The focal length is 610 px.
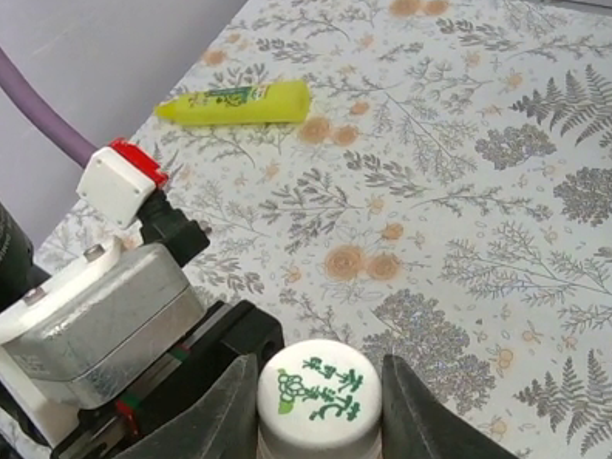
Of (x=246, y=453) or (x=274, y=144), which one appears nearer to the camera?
(x=246, y=453)

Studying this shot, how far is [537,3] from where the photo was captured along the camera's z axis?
68.2cm

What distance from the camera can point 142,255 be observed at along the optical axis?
0.526 ft

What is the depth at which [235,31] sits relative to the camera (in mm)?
853

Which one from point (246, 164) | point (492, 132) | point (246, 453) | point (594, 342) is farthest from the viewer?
point (246, 164)

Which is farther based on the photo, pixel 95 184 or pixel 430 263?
pixel 430 263

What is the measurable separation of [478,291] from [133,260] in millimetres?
413

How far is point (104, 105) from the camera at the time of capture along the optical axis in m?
0.811

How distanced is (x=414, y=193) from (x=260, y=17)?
390 mm

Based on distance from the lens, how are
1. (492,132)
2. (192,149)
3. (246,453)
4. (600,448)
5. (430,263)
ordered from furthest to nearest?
(192,149) → (492,132) → (430,263) → (600,448) → (246,453)

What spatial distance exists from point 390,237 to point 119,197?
1.417 ft

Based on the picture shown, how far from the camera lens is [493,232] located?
0.547 meters

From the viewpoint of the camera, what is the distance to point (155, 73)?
85.4 cm

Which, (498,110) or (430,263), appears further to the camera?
(498,110)

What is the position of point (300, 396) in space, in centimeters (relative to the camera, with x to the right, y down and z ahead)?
(-0.1, 3.3, 11.9)

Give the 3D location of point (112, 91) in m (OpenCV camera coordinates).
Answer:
(-0.250, -0.176, 0.814)

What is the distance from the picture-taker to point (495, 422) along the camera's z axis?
45.6 cm

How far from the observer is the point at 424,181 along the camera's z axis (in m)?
0.606

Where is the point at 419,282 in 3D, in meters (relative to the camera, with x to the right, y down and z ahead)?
(0.103, 0.048, 0.546)

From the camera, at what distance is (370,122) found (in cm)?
67.5

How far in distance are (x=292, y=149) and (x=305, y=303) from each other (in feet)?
0.652

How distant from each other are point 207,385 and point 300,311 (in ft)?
1.181

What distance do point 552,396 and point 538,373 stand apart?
2.1 cm
